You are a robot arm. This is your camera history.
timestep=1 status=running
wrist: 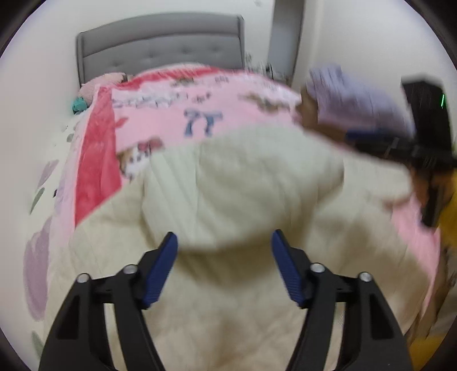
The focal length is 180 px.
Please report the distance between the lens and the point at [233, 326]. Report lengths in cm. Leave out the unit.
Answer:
14.8
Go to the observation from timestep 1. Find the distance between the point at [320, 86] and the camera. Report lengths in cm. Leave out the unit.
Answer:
46.1
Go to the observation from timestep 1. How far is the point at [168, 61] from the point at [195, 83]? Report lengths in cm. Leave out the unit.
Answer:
59.3
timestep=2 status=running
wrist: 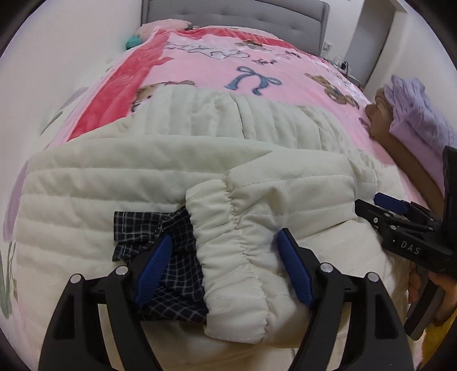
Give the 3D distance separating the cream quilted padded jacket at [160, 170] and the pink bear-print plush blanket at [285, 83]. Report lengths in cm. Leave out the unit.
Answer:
44.7
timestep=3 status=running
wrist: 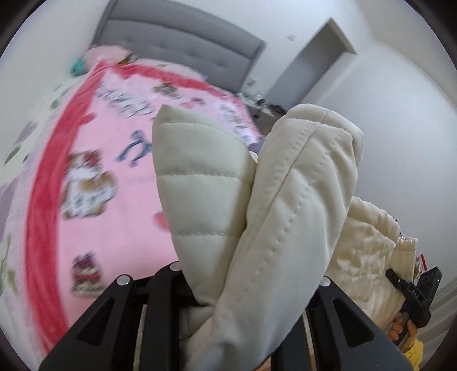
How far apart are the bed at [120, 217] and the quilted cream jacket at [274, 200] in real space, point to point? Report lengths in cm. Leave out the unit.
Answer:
41.6
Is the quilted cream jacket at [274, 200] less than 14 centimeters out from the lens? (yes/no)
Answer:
Yes
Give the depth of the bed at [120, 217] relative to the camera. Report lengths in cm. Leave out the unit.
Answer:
37.0
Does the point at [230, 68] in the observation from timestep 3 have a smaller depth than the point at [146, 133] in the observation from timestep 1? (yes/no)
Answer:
No
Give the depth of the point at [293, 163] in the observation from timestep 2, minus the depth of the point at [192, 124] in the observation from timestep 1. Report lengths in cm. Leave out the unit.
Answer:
-37.6
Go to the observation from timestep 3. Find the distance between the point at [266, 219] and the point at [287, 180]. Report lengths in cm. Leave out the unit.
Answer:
1.8
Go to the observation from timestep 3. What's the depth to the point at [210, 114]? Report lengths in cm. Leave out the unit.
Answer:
97.0
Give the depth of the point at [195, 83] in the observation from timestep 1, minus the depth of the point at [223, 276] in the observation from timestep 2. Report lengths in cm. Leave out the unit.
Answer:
80.0
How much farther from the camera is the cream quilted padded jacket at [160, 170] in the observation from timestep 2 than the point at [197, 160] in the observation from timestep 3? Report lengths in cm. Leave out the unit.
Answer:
4.3
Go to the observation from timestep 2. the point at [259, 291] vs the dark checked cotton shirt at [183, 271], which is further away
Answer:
dark checked cotton shirt at [183, 271]
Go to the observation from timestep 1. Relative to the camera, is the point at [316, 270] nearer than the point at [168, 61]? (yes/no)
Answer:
Yes
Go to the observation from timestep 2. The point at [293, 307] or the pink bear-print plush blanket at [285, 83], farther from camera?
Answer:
pink bear-print plush blanket at [285, 83]
